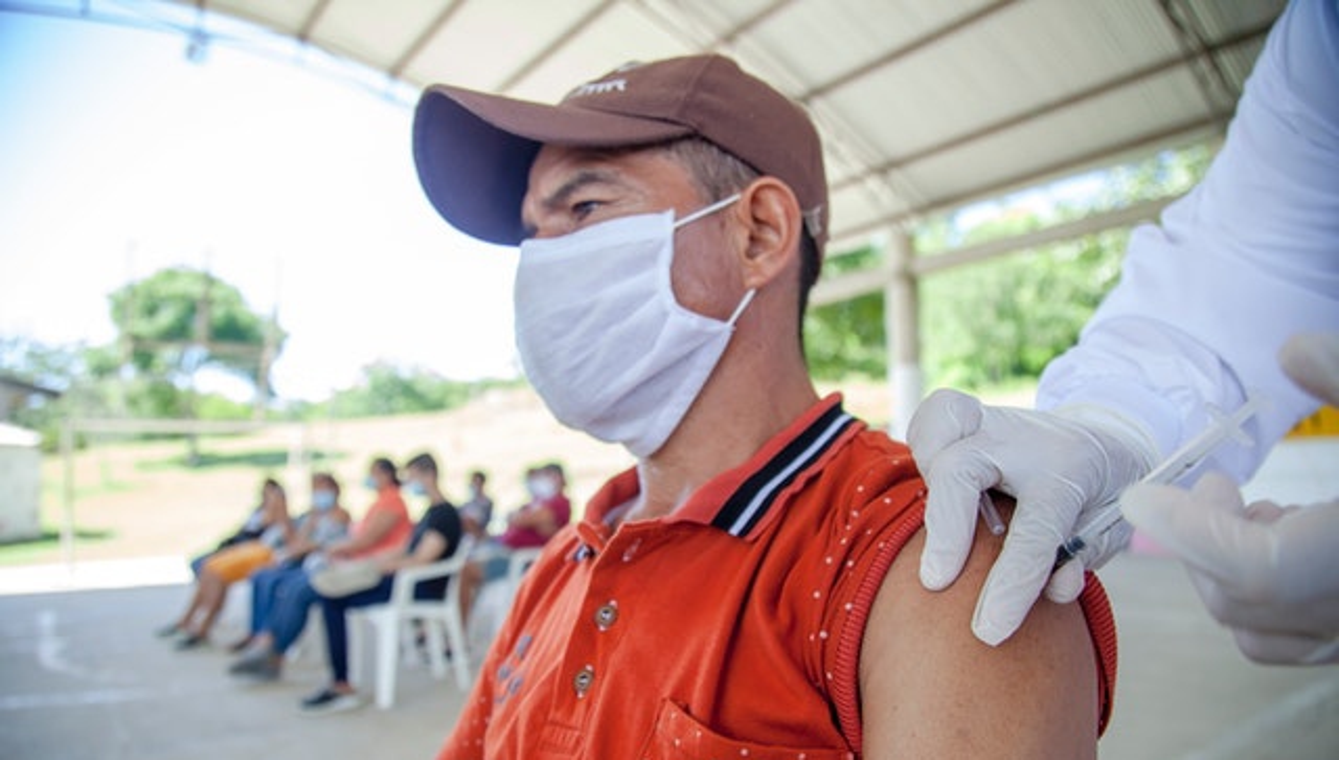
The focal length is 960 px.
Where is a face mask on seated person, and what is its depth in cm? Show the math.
Pixel: (616, 329)
Edges: (591, 227), (647, 455)
Size in the image = sqrt((647 - 591)**2 + (455 - 227)**2) = 235 px
True size ~ 14.6 cm
Depth = focal length * true size / size in the image = 960 * 14.6 / 235 = 59.6 cm
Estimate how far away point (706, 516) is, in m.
0.501
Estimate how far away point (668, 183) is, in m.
0.595
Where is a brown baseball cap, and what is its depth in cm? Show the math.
Pixel: (607, 118)
Edges: (415, 151), (812, 122)
Size in the image = sqrt((812 - 415)**2 + (151 - 122)**2) = 398 px
True size ~ 24.8 cm
Depth = focal length * true size / size in the image = 960 * 24.8 / 398 = 59.8 cm
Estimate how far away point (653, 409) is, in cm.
59.8
